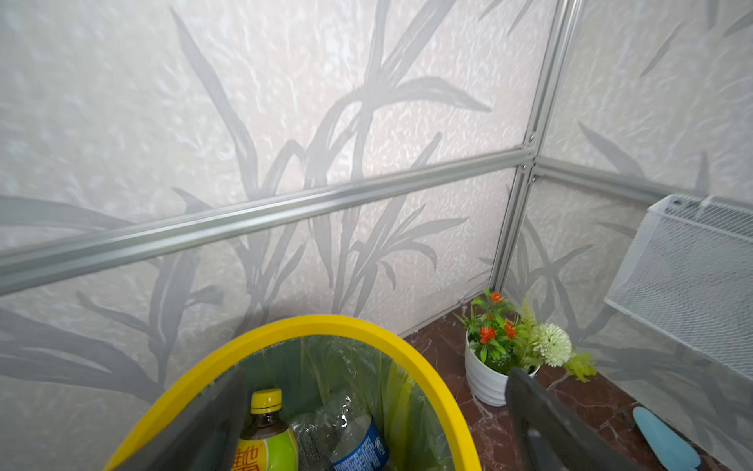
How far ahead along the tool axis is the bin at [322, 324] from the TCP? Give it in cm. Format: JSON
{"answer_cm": 16.7}
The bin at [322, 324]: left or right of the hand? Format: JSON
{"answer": "left"}
